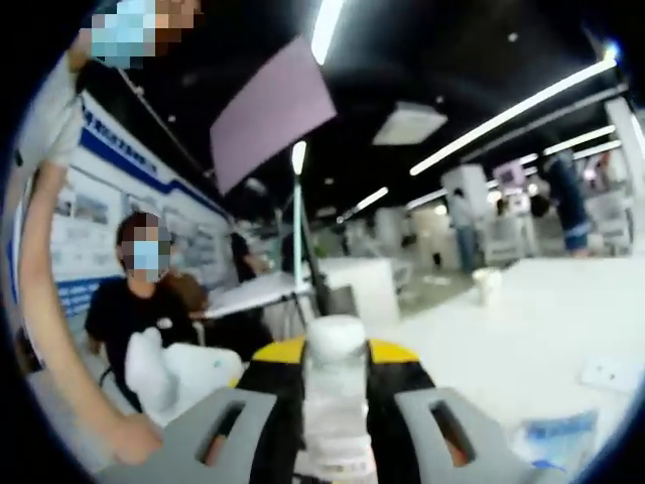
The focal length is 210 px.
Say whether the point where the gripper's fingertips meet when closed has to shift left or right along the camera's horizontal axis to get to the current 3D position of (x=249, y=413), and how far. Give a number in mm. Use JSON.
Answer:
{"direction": "left", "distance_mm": 37}

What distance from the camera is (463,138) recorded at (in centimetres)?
334.5

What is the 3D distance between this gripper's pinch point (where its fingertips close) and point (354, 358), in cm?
2.3

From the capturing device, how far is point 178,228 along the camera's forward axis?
2362 millimetres

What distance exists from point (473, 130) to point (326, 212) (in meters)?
3.727

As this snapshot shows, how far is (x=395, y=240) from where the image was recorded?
188.53 inches

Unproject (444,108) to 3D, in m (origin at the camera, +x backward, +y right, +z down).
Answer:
(-2.515, 1.758, -2.171)

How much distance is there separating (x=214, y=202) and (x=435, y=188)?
511.9 cm

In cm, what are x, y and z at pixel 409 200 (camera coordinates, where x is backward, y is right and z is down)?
(-487.4, 185.1, -111.9)

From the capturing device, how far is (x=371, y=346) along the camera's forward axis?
0.103m

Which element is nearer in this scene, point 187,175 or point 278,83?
point 278,83

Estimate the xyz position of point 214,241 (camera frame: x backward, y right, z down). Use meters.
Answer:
(-3.571, -2.224, -0.092)

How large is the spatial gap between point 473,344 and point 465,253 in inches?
122.95

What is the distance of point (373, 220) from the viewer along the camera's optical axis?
193.14 inches

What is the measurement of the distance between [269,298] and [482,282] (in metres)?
0.517

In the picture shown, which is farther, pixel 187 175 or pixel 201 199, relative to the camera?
pixel 201 199

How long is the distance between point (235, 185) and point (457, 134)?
4351mm

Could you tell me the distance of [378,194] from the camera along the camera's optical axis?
16.337ft

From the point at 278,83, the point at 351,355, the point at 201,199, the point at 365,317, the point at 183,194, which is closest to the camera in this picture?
the point at 351,355

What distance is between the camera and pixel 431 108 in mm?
2387

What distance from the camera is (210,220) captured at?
3559 millimetres

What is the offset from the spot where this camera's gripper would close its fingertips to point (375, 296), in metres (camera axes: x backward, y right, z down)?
(-1.779, 0.377, 0.409)

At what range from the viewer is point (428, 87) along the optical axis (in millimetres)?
2061

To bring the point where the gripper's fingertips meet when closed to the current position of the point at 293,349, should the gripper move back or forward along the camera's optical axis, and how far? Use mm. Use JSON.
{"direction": "back", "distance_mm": 28}

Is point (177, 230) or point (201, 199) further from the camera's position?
point (201, 199)

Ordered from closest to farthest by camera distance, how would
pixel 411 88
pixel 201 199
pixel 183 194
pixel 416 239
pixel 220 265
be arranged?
pixel 411 88
pixel 183 194
pixel 201 199
pixel 220 265
pixel 416 239

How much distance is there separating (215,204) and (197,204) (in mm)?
900
